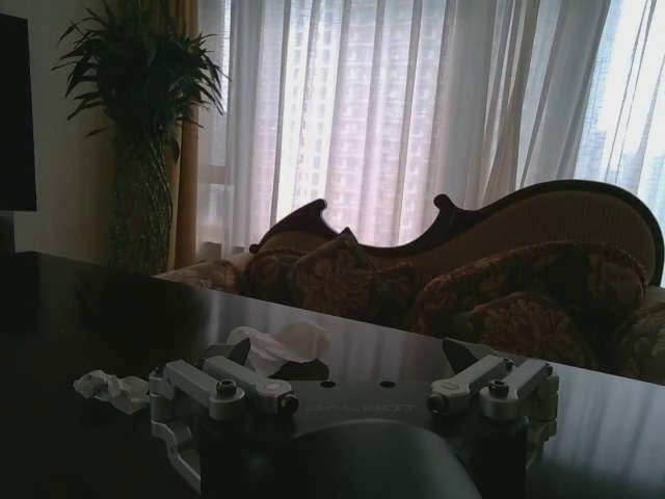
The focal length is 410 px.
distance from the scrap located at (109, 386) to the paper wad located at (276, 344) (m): 0.16
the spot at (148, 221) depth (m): 2.14
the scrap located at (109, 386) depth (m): 0.33
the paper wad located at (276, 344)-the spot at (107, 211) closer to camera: paper wad located at (276, 344)
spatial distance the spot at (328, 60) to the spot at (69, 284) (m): 2.16
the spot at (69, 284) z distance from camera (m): 0.62
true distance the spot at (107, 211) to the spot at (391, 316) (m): 2.23
